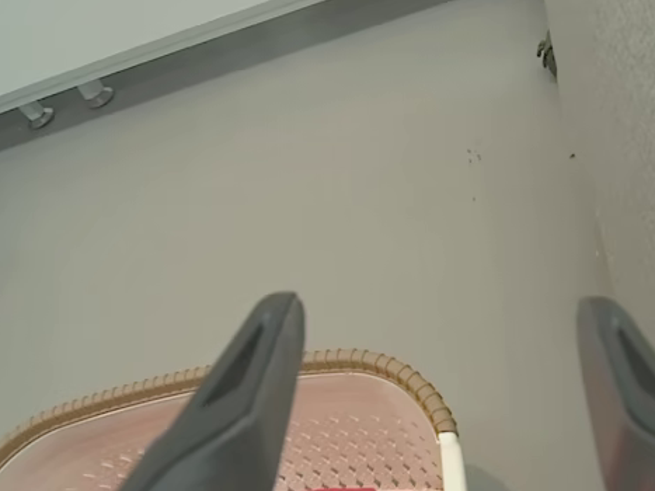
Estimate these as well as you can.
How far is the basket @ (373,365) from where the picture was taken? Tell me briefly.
The basket @ (373,365) sits 13.7 inches from the camera.

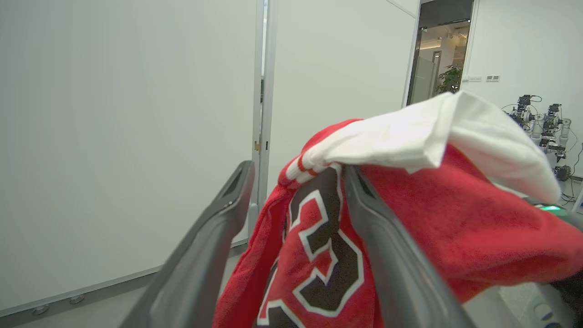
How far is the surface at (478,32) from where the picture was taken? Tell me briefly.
The surface at (478,32) sits 132.5 inches from the camera.

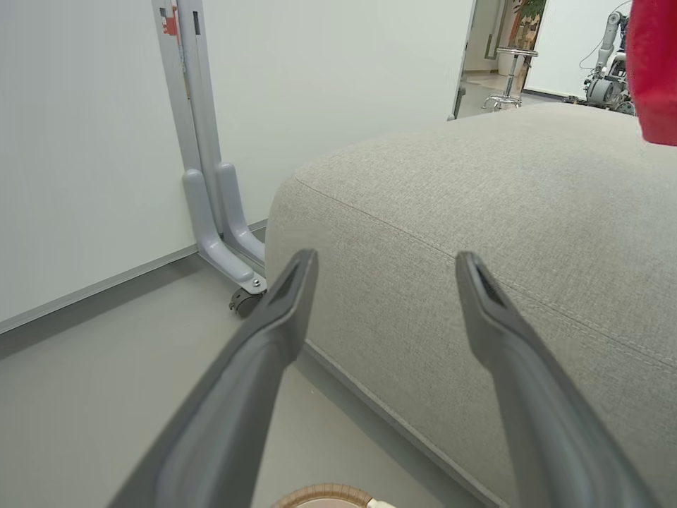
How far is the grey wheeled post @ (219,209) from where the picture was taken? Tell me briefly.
The grey wheeled post @ (219,209) sits 29.3 inches from the camera.

